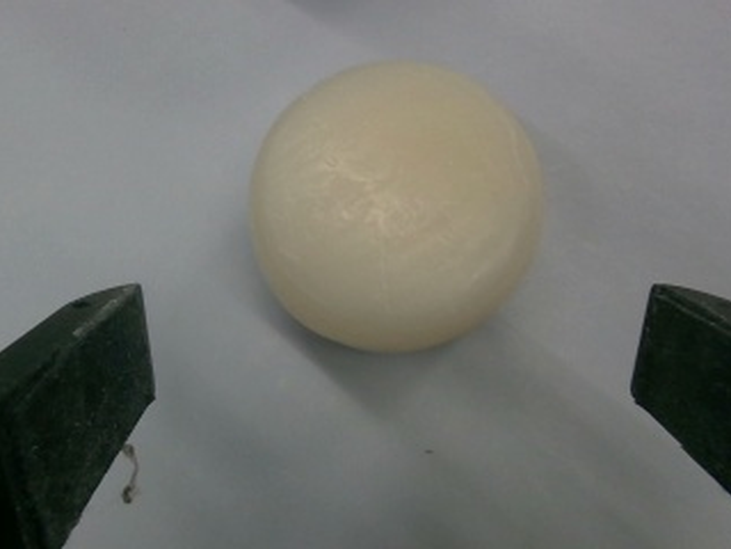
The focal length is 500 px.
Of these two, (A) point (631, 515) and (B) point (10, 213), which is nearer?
(A) point (631, 515)

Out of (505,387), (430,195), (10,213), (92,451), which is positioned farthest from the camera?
(10,213)

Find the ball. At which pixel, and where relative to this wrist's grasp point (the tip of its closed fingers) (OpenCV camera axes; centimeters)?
[394, 204], offset (0.0, -2.1, -1.1)

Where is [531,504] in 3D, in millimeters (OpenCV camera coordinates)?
(39, 55, 119)

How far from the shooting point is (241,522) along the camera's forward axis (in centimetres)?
12.3

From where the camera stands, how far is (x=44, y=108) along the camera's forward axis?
6.17 inches

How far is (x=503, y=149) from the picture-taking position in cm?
10.7

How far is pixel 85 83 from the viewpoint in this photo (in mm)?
158

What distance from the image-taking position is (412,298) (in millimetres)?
101

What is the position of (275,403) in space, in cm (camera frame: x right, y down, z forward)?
(-2.4, 3.4, 12.9)

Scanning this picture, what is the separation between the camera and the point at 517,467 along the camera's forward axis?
0.397 feet

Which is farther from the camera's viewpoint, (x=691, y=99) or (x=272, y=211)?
(x=691, y=99)

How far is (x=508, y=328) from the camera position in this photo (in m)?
0.129

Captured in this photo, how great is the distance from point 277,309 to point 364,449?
0.141 ft

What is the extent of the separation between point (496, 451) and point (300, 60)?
125 mm

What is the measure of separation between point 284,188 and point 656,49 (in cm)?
11.8

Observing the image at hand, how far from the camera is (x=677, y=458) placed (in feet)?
0.390

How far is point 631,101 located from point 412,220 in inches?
3.39
